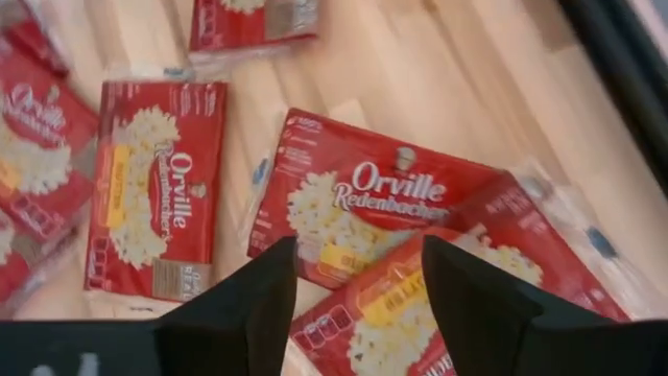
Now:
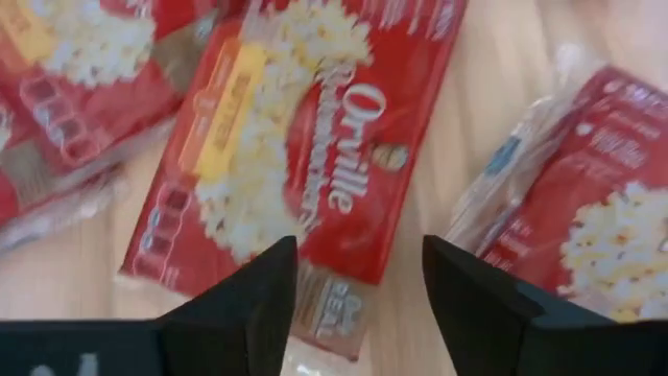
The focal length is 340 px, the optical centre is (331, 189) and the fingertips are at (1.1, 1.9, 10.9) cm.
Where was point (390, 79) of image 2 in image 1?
[191, 146]
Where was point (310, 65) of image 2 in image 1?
[151, 149]
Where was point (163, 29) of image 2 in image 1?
[75, 150]
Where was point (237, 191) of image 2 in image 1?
[129, 230]
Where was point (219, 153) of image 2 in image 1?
[117, 211]
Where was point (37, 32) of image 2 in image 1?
[11, 173]
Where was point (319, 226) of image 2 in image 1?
[172, 238]
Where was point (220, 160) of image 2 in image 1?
[118, 215]
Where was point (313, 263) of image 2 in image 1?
[172, 259]
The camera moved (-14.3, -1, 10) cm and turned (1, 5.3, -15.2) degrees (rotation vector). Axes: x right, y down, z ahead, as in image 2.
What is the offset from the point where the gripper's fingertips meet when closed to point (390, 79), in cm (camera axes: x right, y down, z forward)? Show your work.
In image 1: (191, 146)
Lens distortion: small
With the camera's turn undone = (191, 146) rotated by (-1, -5.3, 15.2) degrees = (170, 109)
Shift in x = 170 − 390 = -220 px
Pixels from centre = 170 − 331 = -161 px
Depth = (focal length × move right − pixels from centre × move ahead) / shift = (340 × (-14.3) − (-161) × 10) / (-220) = (-4862 − (-1610)) / (-220) = -3252 / (-220) = 14.8 cm
Right of the camera = (x − centre x) × depth / focal length = (390 − 331) × 14.8 / 340 = 2.6 cm
Down from the camera = (y − centre y) × depth / focal length = (79 − 189) × 14.8 / 340 = -4.8 cm
Offset = (right, down, depth) − fingertips = (2.6, -4.8, 14.8) − (1.1, 1.9, 10.9) = (1.5, -6.7, 3.9) cm
Between the fingers? no
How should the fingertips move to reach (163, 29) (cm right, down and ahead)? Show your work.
In image 1: (75, 150)
Lens distortion: small
With the camera's turn undone = (75, 150) rotated by (-1, -5.3, 15.2) degrees = (44, 78)
Shift in x = 44 − 163 = -119 px
Pixels from centre = 44 − 331 = -287 px
Depth = (focal length × move right − pixels from centre × move ahead) / shift = (340 × (-14.3) − (-287) × 10) / (-119) = (-4862 − (-2870)) / (-119) = -1992 / (-119) = 16.7 cm
Right of the camera ≈ -8.4 cm
Down from the camera ≈ -8.0 cm
Offset = (right, down, depth) − fingertips = (-8.4, -8.0, 16.7) − (1.1, 1.9, 10.9) = (-9.5, -9.9, 5.8) cm
Between the fingers? no
